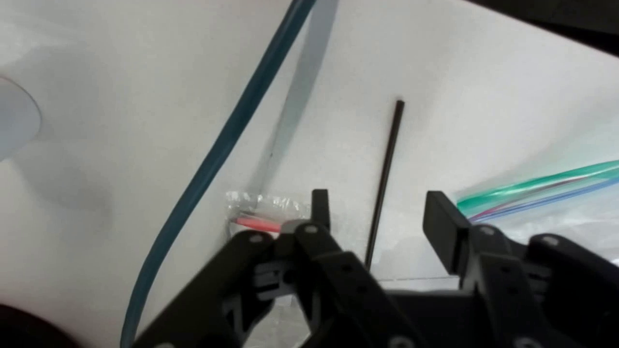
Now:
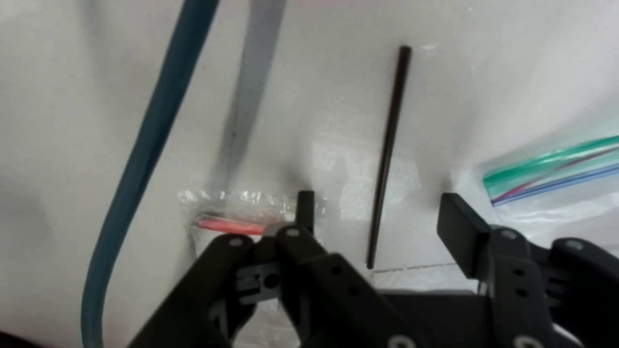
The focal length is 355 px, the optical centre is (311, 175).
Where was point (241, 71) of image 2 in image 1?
[285, 109]
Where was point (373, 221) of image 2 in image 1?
[371, 234]
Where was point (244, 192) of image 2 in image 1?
[277, 197]
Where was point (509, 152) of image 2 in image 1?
[476, 184]
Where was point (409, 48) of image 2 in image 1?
[403, 102]
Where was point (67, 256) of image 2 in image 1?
[121, 245]
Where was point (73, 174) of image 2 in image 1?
[146, 175]
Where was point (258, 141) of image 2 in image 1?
[290, 160]
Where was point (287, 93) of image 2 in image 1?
[315, 126]
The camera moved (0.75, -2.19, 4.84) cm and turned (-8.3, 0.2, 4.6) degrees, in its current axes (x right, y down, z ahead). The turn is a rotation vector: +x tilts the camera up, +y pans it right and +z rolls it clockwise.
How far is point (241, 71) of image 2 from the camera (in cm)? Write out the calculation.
Same point in image 1: (285, 109)
Lens distortion: small
Without the rotation = (285, 109) rotated by (8.3, -0.2, -4.6) degrees = (275, 56)
Shift in x = 275 − 241 = 34 px
Pixels from centre = 275 − 311 = -36 px
Depth = (focal length × move right − pixels from centre × move ahead) / shift = (355 × 0.75 − (-36) × 4.84) / 34 = (266.25 − (-174.24)) / 34 = 440.49 / 34 = 13.0 cm
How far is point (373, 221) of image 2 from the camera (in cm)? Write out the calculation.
Same point in image 1: (371, 234)
Lens distortion: small
Without the rotation = (371, 234) rotated by (8.3, -0.2, -4.6) degrees = (371, 177)
Shift in y = 177 − 221 = -44 px
Pixels from centre = 177 − 175 = 2 px
Depth = (focal length × move down − pixels from centre × move ahead) / shift = (355 × (-2.19) − 2 × 4.84) / (-44) = (-777.45 − 9.68) / (-44) = -787.13 / (-44) = 17.9 cm
